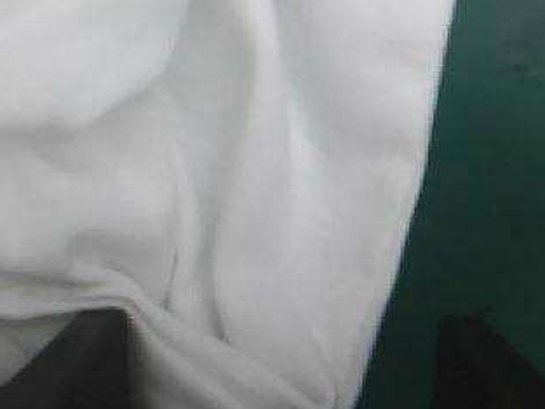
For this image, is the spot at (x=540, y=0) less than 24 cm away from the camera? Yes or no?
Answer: Yes
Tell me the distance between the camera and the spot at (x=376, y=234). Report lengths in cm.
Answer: 12.2
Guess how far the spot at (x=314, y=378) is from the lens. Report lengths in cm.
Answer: 12.4
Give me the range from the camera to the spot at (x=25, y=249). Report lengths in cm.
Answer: 12.2
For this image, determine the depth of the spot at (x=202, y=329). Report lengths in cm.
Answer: 12.4
